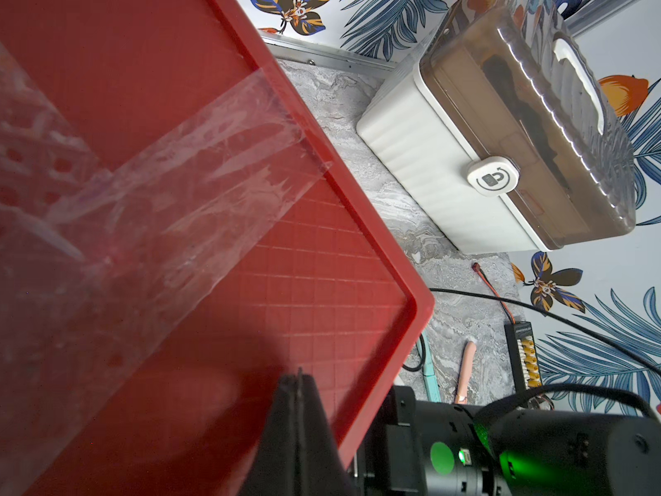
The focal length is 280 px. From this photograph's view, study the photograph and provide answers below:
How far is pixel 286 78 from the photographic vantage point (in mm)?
108

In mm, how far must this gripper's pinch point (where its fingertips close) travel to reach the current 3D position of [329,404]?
14

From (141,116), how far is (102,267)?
0.044 m

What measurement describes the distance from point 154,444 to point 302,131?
10.8 cm

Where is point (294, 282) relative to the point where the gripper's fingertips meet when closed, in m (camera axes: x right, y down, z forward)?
(-0.002, -0.035, 0.005)

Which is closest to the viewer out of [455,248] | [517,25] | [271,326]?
[271,326]

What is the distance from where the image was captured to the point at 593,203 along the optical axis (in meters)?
0.377

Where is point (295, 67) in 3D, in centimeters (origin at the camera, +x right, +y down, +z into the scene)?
(-5.2, -24.3, 38.6)

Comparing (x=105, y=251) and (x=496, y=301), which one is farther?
(x=496, y=301)

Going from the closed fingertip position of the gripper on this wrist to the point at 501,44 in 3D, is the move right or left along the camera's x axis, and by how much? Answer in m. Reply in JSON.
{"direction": "right", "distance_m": 0.183}

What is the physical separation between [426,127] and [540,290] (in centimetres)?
52.9

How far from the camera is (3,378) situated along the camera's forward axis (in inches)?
2.23

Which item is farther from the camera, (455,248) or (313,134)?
(455,248)

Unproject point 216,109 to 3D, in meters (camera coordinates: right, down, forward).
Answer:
(-0.040, -0.046, 0.092)

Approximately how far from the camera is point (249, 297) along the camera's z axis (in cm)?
9.2

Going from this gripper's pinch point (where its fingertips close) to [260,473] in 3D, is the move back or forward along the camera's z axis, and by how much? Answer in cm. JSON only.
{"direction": "back", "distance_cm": 3.8}

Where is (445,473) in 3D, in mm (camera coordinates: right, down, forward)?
(67, 126, 182)

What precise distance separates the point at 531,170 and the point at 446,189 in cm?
10.2

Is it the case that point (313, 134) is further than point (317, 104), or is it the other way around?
point (317, 104)

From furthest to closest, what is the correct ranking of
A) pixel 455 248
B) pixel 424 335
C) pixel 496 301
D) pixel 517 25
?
pixel 496 301 → pixel 455 248 → pixel 424 335 → pixel 517 25

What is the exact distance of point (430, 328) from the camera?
0.470m

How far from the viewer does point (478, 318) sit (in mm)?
550

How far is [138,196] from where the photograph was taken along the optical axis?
76 millimetres

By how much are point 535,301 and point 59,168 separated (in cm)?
84.8

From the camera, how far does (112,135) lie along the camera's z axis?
0.241ft

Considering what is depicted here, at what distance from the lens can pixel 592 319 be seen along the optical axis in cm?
64.0

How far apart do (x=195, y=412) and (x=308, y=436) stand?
0.035m
